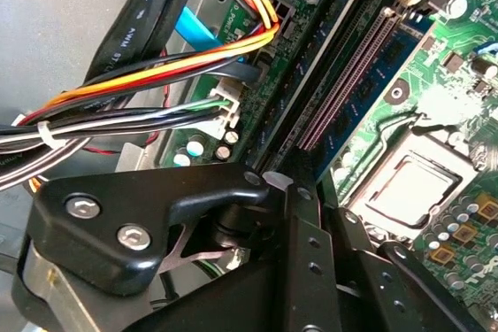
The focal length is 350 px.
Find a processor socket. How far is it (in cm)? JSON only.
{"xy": [418, 179], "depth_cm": 17.6}
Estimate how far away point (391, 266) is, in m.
0.10
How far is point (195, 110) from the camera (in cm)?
12.7
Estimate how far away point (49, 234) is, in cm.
6.8
